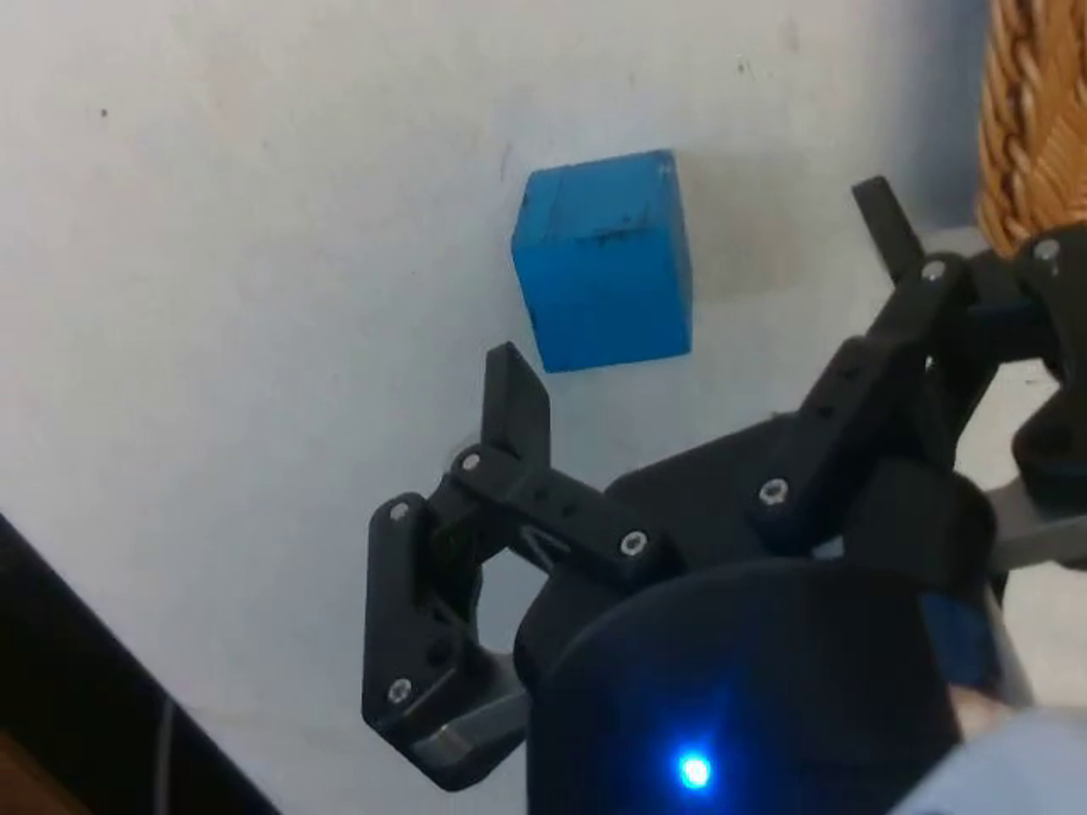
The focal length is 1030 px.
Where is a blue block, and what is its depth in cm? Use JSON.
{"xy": [605, 255], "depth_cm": 31.0}
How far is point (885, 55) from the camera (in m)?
0.313
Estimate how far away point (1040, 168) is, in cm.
27.4
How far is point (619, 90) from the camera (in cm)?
32.9
